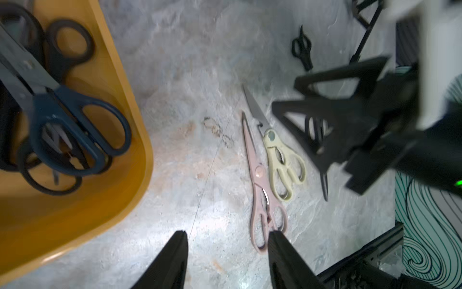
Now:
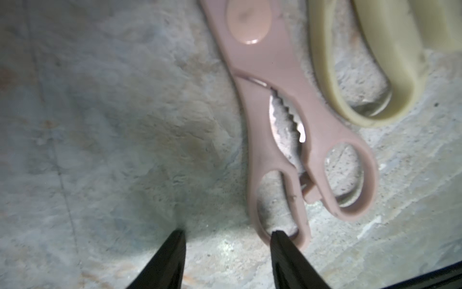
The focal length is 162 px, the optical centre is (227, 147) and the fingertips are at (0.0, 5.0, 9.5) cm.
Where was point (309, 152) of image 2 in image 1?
[269, 208]
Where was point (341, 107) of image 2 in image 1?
[276, 194]
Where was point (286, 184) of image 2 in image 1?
[262, 219]
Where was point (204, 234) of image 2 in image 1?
[233, 241]
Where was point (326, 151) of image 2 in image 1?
[273, 208]
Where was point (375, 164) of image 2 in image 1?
[286, 215]
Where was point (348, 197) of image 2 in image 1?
[280, 228]
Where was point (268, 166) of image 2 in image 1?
[258, 212]
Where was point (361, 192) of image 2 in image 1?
[283, 227]
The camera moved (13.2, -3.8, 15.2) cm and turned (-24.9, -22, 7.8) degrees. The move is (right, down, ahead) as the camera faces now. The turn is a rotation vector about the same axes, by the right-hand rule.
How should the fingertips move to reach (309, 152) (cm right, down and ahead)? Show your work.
In image 1: (269, 208)
Lens distortion: small
With the camera's turn undone = (269, 208) rotated by (24.9, 22, -7.8) degrees = (347, 127)
Parallax in x = 347 − 309 = 38 px
Pixels from centre = 347 − 227 = 120 px
Depth = (focal length × move right − pixels from centre × move ahead) / parallax = (162 × 13.2 − 120 × 15.2) / 38 = (2138.4 − 1824) / 38 = 314.4 / 38 = 8.3 cm
Right of the camera = (x − centre x) × depth / focal length = (309 − 227) × 8.3 / 162 = 4.2 cm
Down from the camera = (y − centre y) × depth / focal length = (152 − 147) × 8.3 / 162 = 0.3 cm
Offset = (right, down, depth) − fingertips = (4.2, 0.3, 8.3) − (0.0, 5.0, 9.5) = (4.2, -4.7, -1.2) cm
Between the fingers? no
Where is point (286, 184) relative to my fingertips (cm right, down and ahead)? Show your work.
In image 1: (262, 219)
Lens distortion: small
With the camera's turn undone = (262, 219) rotated by (24.9, 22, -7.8) degrees = (337, 139)
Parallax in x = 337 − 286 = 51 px
Pixels from centre = 337 − 227 = 110 px
Depth = (focal length × move right − pixels from centre × move ahead) / parallax = (162 × 13.2 − 110 × 15.2) / 51 = (2138.4 − 1672) / 51 = 466.4 / 51 = 9.1 cm
Right of the camera = (x − centre x) × depth / focal length = (286 − 227) × 9.1 / 162 = 3.3 cm
Down from the camera = (y − centre y) × depth / focal length = (184 − 147) × 9.1 / 162 = 2.1 cm
Offset = (right, down, depth) − fingertips = (3.3, 2.1, 9.1) − (0.0, 5.0, 9.5) = (3.3, -2.9, -0.4) cm
Between the fingers? no
